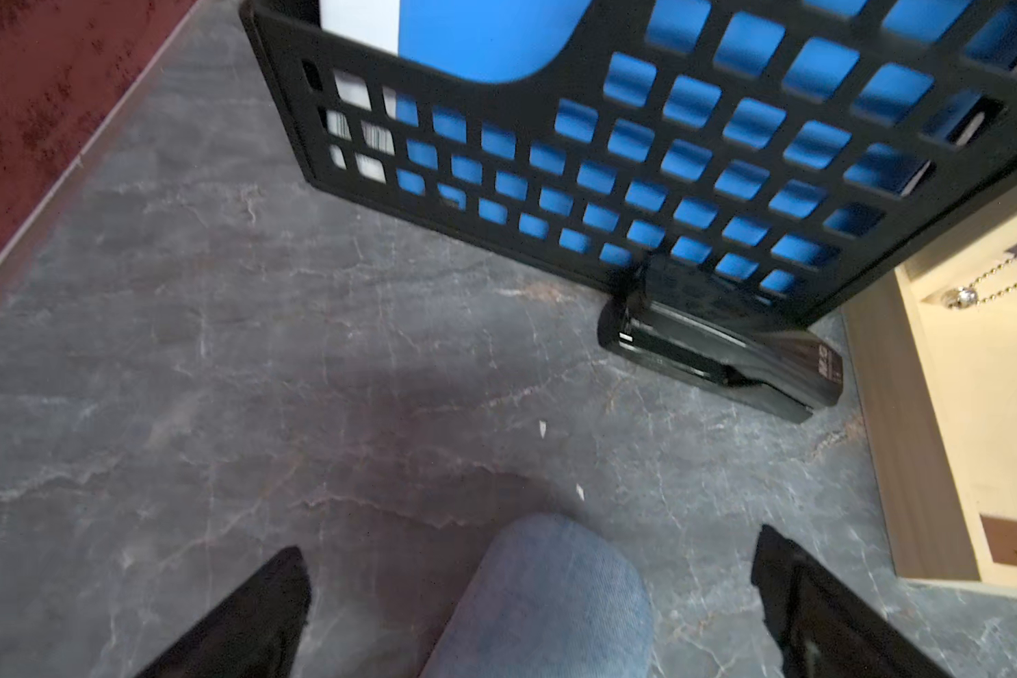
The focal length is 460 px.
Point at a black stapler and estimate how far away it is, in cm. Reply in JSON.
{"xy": [686, 326], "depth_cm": 18.8}
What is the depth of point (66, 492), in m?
0.169
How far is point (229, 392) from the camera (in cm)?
19.2
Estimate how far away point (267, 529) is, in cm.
17.2
